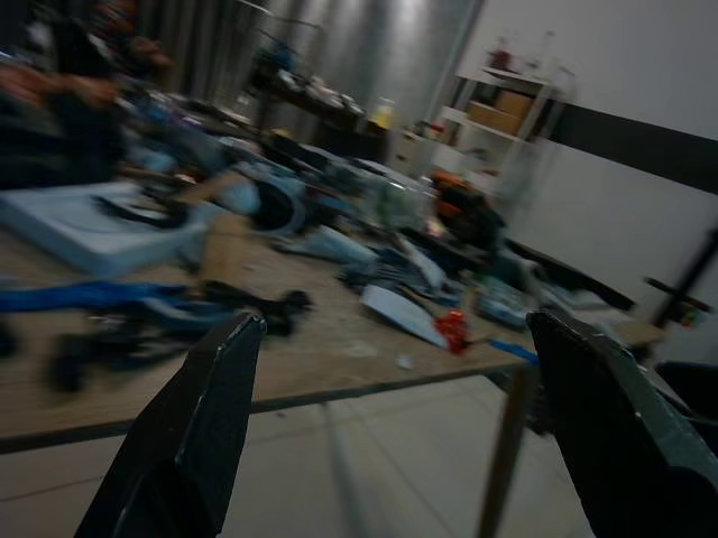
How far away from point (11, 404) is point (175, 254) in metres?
0.204

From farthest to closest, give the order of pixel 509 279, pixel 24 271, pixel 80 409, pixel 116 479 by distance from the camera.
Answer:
pixel 509 279
pixel 24 271
pixel 80 409
pixel 116 479

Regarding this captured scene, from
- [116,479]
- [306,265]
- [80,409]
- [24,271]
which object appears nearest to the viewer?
[116,479]

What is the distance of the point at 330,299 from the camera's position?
16.97 inches

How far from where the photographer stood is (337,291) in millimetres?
453

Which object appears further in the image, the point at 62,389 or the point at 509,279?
the point at 509,279

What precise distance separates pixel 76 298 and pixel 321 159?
1.552ft

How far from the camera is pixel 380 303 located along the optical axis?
0.434 meters

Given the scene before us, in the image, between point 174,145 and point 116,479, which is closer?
point 116,479

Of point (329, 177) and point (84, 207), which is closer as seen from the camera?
point (84, 207)

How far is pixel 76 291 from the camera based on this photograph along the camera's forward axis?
0.300 m

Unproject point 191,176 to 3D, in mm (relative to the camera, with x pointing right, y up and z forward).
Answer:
(-226, 116, 589)

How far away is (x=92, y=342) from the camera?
25.5 centimetres

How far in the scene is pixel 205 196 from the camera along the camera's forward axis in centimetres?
48.3

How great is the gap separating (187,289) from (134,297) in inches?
1.54

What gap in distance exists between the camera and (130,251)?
352mm

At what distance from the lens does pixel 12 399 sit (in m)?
0.215

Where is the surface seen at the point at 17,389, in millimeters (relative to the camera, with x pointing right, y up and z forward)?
(-171, -60, 221)

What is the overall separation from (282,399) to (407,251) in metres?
0.318

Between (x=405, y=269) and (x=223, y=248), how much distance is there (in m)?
0.205

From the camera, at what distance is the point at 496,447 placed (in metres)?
0.829

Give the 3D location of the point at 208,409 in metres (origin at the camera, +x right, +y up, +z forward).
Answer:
(-0.026, -0.024, 0.075)

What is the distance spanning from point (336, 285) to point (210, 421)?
1.285 ft
